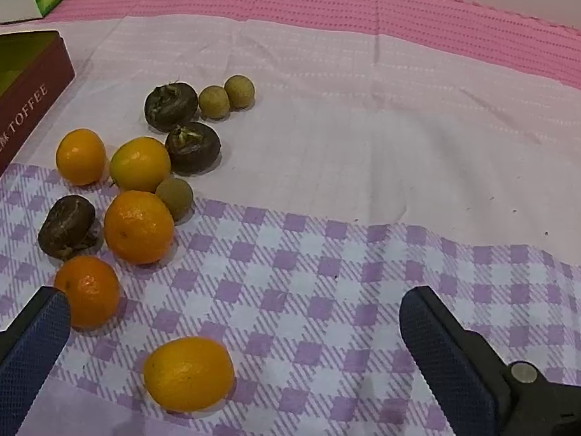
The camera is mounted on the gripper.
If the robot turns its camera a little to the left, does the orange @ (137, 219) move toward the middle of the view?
yes
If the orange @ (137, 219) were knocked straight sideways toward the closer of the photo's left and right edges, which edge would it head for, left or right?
left
